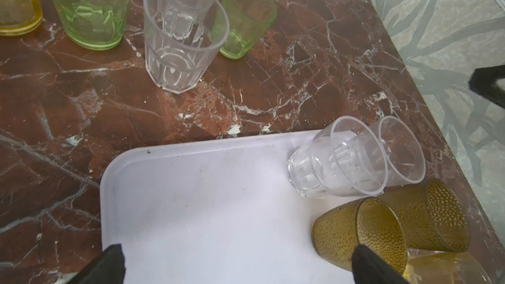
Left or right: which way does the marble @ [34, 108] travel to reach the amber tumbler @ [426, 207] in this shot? Right.
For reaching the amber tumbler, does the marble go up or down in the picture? Down.
